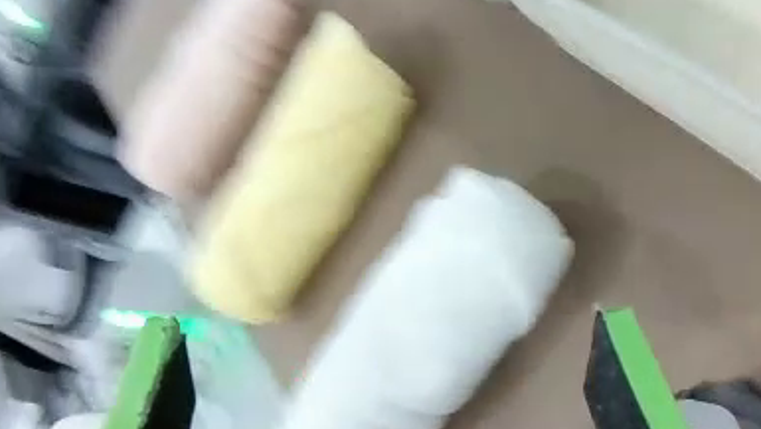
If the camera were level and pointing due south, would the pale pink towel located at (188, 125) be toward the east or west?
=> East.
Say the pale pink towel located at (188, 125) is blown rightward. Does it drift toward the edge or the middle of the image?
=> The middle.
